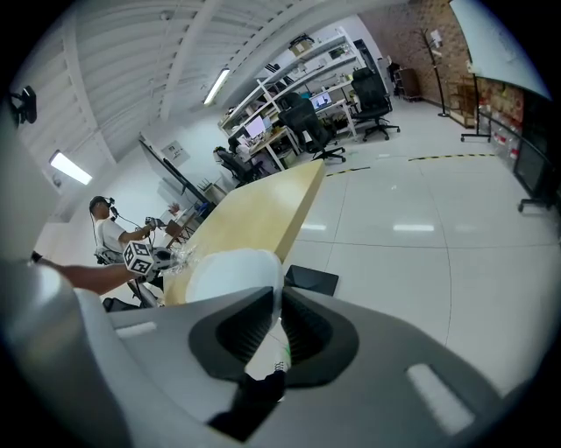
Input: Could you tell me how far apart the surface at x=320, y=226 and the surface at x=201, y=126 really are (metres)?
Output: 3.97
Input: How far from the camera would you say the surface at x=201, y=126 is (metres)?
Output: 2.80
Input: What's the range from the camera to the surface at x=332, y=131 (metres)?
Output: 1.58
